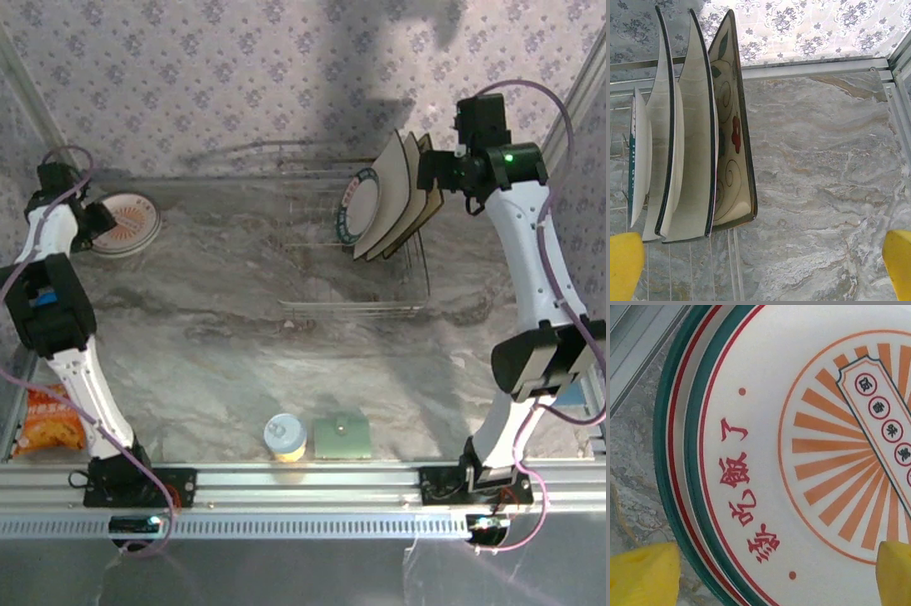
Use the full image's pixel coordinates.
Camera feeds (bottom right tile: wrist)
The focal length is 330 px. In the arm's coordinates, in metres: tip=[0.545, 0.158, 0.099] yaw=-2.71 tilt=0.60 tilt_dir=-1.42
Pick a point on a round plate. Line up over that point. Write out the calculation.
Round plate: at (753, 387)
Spot straight below the gripper: (758, 534)
Offset right in the image ≈ -0.003 m
Offset up in the image ≈ 0.062 m
Image right, in the arm's axes = (cos(yaw), sin(yaw)) = (cos(-2.71), sin(-2.71)) = (-0.908, -0.418)
Image up, in the arm's axes = (-sin(yaw), cos(yaw)) = (0.418, -0.908)
Move = offset right × image right + offset up × image up = -0.003 × (-0.908, -0.418) + 0.062 × (0.418, -0.908) = (0.029, -0.055) m
Goal = tip + move = (0.545, 0.158) + (0.029, -0.055) = (0.574, 0.103) m
Length of the move = √(0.029² + (-0.055)²) = 0.062 m
Lined up before moving (within 0.02 m)? 0.062 ≥ 0.02, so no
